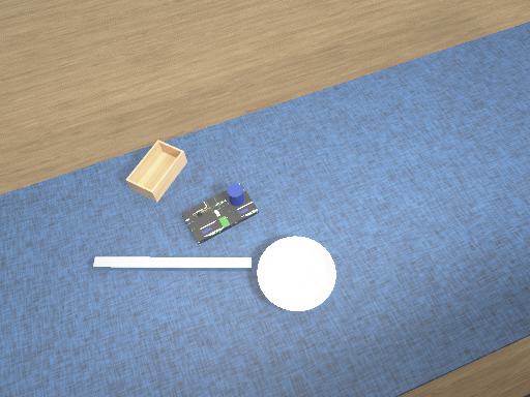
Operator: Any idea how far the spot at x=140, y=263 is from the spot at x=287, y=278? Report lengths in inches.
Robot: 9.7
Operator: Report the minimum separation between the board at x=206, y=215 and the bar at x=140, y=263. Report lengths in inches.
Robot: 1.2
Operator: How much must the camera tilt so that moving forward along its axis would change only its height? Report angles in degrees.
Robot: 30
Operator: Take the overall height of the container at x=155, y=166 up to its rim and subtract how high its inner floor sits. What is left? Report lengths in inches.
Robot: 1.3
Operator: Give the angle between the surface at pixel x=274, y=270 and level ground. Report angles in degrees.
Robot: 0
